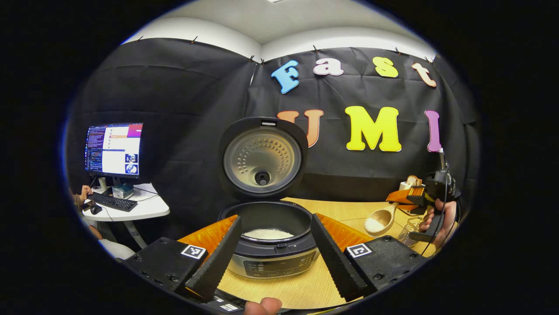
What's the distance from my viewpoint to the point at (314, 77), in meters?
Somewhere near 0.793 m.
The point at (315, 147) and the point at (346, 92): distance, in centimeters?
It's about 44.9 cm.
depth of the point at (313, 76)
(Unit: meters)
About 0.797 m.
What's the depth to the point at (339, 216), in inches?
Maybe 21.1 in.
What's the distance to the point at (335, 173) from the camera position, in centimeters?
Maybe 72.5 cm.
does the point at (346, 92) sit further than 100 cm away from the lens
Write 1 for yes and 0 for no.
0
